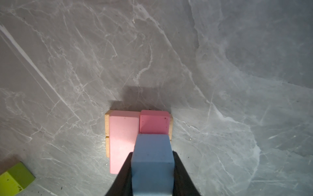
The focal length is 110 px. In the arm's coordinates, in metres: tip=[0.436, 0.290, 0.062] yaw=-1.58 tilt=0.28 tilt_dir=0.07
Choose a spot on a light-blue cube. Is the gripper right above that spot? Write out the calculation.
Light-blue cube: at (152, 162)
Where the gripper would land: (151, 157)
Offset right in the picture ≈ 0.001 m
Offset up in the picture ≈ 0.011 m, ignoring height (the point only appears below the landing spot because of the viewpoint)
Picture right, in the arm's axes = (cos(yaw), sin(yaw)) = (cos(-1.58), sin(-1.58)) = (-0.009, -1.000)
Picture up, in the arm's axes = (-sin(yaw), cos(yaw)) = (1.000, -0.009)
Move = offset right × picture right + offset up × picture up = 0.001 × (-0.009, -1.000) + 0.011 × (1.000, -0.009) = (0.011, -0.001) m
Goal = tip + move = (0.436, 0.290) + (0.011, -0.001) = (0.447, 0.289) m
Length of the move = √(0.011² + (-0.001)²) = 0.011 m
Lined up (within 0.02 m)? 0.011 < 0.02, so yes
